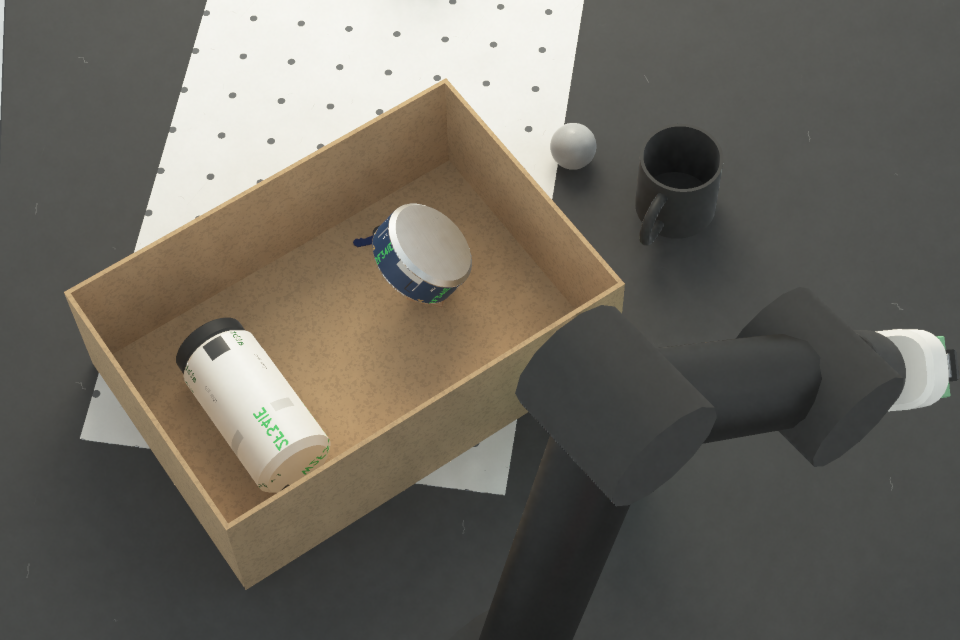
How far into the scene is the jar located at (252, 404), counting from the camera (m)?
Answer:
1.52m
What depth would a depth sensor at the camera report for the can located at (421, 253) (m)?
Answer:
1.56m
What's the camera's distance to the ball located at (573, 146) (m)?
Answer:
1.69m
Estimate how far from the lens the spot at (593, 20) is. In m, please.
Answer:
1.81m
